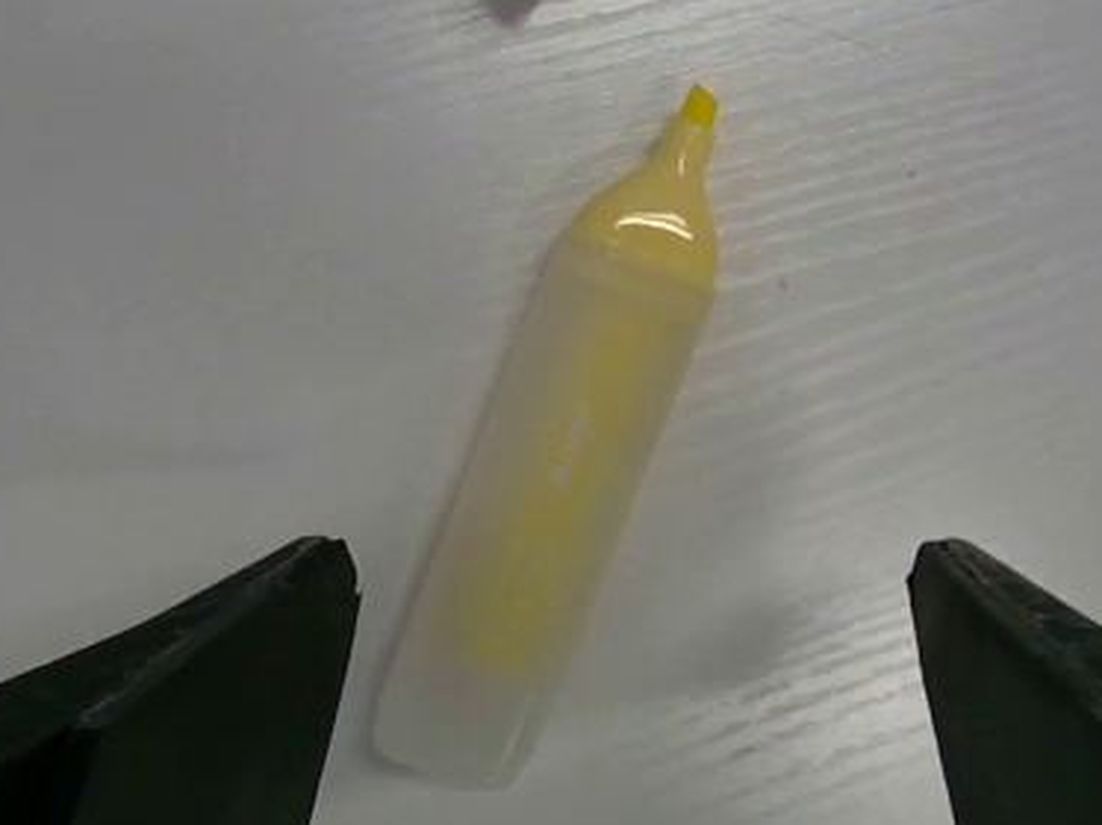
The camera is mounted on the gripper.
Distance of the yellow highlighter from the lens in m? 0.160 m
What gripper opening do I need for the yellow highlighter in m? 0.024 m
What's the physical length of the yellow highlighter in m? 0.108 m
